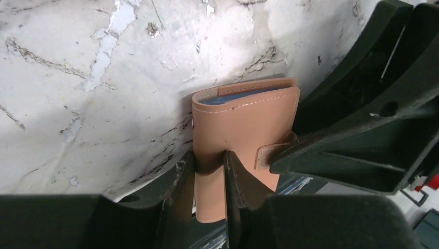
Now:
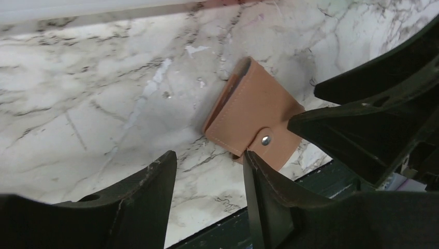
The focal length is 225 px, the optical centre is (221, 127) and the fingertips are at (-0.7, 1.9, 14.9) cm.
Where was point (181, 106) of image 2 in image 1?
[178, 48]
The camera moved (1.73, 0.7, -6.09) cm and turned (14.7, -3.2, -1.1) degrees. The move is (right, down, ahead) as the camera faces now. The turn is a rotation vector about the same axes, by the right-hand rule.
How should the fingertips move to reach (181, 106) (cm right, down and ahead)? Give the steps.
In image 1: (178, 48)
Lens distortion: small
Without the rotation = (178, 48) rotated by (-14.7, 3.2, 1.1) degrees = (194, 108)
Shift in x = 194 − 181 = 13 px
Pixels from centre = 194 − 221 = -27 px
Depth = (focal length × move right − pixels from centre × move ahead) / shift = (225 × 1.73 − (-27) × (-6.09)) / 13 = (389.25 − 164.43) / 13 = 224.82 / 13 = 17.3 cm
Right of the camera = (x − centre x) × depth / focal length = (181 − 221) × 17.3 / 225 = -3.1 cm
Down from the camera = (y − centre y) × depth / focal length = (106 − 127) × 17.3 / 225 = -1.6 cm
Offset = (right, down, depth) − fingertips = (-3.1, -1.6, 17.3) − (-0.7, 1.9, 14.9) = (-2.4, -3.5, 2.4) cm
Between the fingers? no
